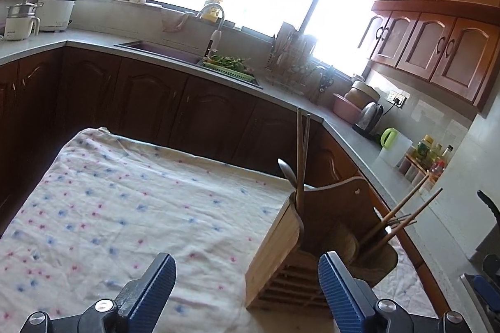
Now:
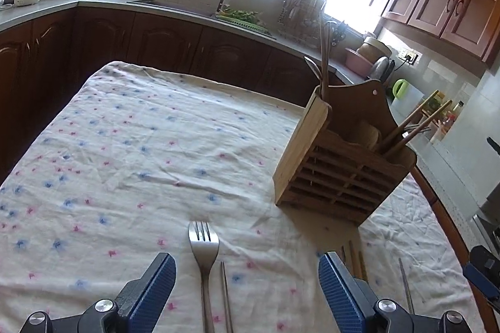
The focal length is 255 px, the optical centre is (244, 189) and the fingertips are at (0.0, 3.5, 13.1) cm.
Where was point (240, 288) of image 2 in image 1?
out of view
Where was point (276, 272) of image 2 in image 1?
out of view
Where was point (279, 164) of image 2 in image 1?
[252, 264]
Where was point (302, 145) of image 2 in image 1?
[273, 258]
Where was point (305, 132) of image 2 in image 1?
[277, 243]
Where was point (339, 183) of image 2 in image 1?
[312, 291]
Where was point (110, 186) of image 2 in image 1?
[79, 295]
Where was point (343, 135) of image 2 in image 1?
[317, 249]
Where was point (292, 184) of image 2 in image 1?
[262, 294]
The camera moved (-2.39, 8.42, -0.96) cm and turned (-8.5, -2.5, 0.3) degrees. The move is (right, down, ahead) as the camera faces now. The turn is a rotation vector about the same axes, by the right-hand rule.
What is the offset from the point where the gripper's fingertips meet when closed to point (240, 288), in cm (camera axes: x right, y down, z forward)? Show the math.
Match in image 1: out of view, so can't triangulate
Depth ≈ 21.7 cm
Right of the camera ≈ -0.3 cm
Down from the camera ≈ 8.9 cm
From the fingertips = (right, down, depth) − fingertips = (-0.3, 8.9, 21.7) − (0.0, 3.5, 13.1) = (-0.3, 5.4, 8.6) cm
Between the fingers? no
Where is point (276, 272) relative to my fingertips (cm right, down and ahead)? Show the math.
Match in image 1: out of view, so can't triangulate
Depth ≈ 24.4 cm
Right of the camera ≈ 3.2 cm
Down from the camera ≈ 8.3 cm
From the fingertips = (right, down, depth) − fingertips = (3.2, 8.3, 24.4) − (0.0, 3.5, 13.1) = (3.2, 4.8, 11.3) cm
Between the fingers? no
